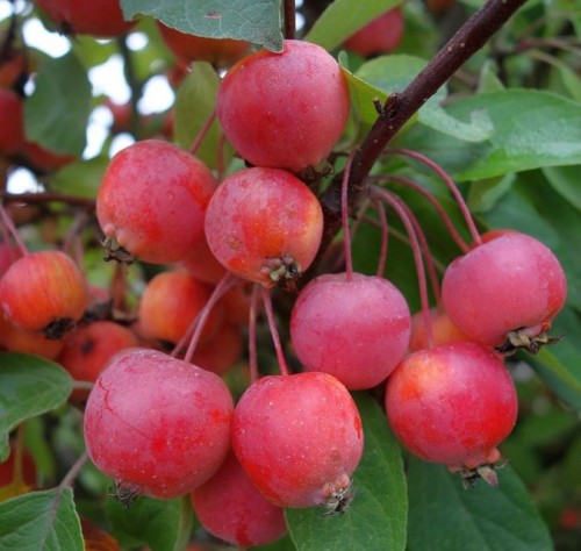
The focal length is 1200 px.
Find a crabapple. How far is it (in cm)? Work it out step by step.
Pixel: (157, 424)
Edges: (100, 374), (213, 473)
Apparent size = √((213 − 100)² + (473 − 374)²) = 150 px
Actual size ≈ 2.9 cm
Depth = focal length × actual size ÷ apparent size = 1200 × 2.9 ÷ 150 = 23.2 cm
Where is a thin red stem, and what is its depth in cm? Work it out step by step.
Pixel: (415, 251)
Edges: (392, 193), (431, 345)
Apparent size = √((431 − 392)² + (345 − 193)²) = 157 px
Actual size ≈ 3.5 cm
Depth = focal length × actual size ÷ apparent size = 1200 × 3.5 ÷ 157 = 26.8 cm
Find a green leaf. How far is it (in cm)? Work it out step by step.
Pixel: (397, 80)
Edges: (348, 73), (490, 135)
Apparent size = √((490 − 348)² + (135 − 73)²) = 155 px
Actual size ≈ 3.6 cm
Depth = focal length × actual size ÷ apparent size = 1200 × 3.6 ÷ 155 = 27.9 cm
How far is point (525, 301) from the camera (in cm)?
24.2
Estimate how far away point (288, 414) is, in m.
0.230
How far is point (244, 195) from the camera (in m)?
0.238
